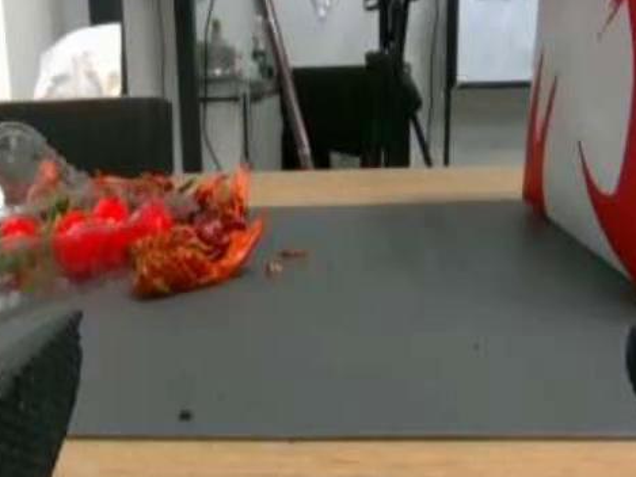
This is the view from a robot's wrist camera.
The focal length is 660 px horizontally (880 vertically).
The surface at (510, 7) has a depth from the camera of 2.54 metres.
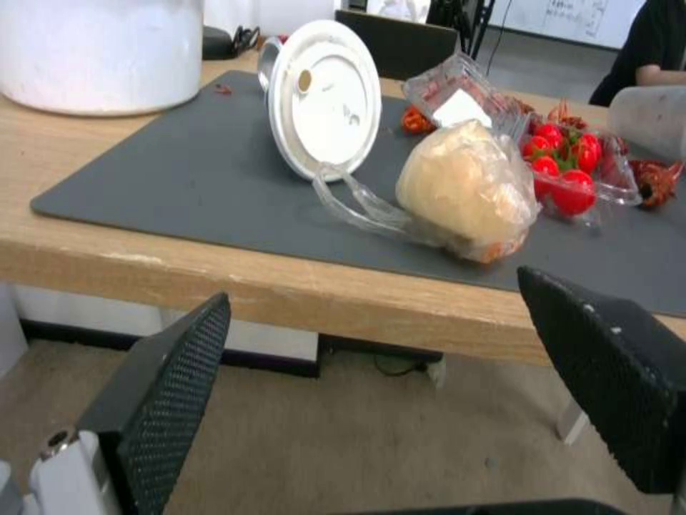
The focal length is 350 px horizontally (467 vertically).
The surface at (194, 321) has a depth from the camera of 0.09 metres.
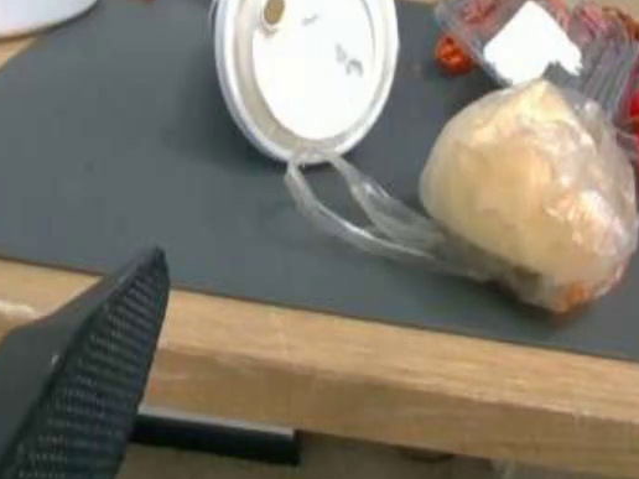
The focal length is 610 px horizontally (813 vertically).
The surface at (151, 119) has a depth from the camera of 0.32 metres.
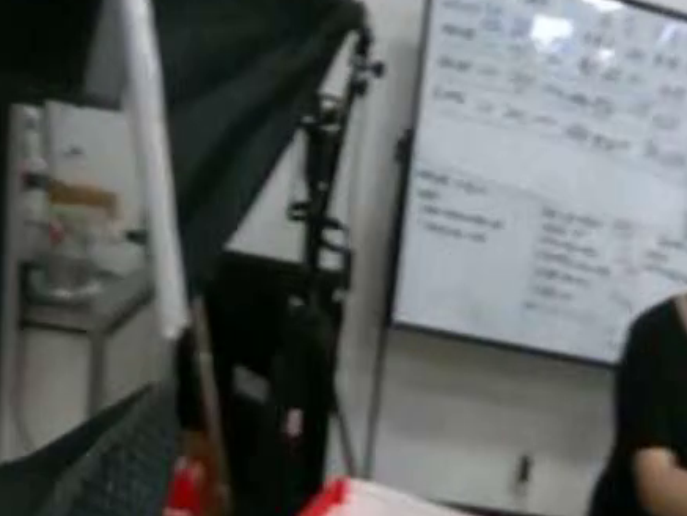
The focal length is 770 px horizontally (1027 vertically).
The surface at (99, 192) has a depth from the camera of 2.51 metres.
